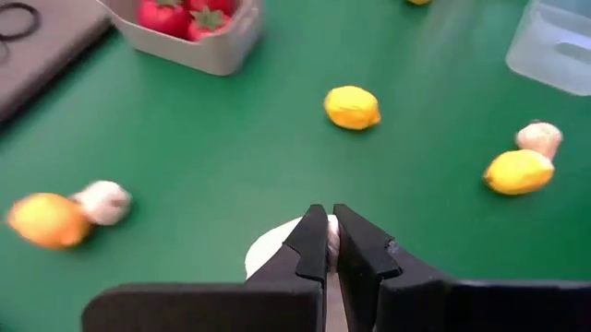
**Please tell me the depth of the spot at pixel <438, 150> as seen from the camera.
A) 38.5 cm
B) 17.9 cm
C) 8.4 cm**
A

**Please tell me the depth of the spot at pixel <71, 64> as seen from the camera.
A) 20.6 cm
B) 87.8 cm
C) 10.0 cm
D) 42.5 cm**
D

**Please tell me the depth of the spot at pixel <572, 270> as seen from the camera.
A) 32.5 cm
B) 9.1 cm
C) 61.3 cm
D) 17.2 cm**
A

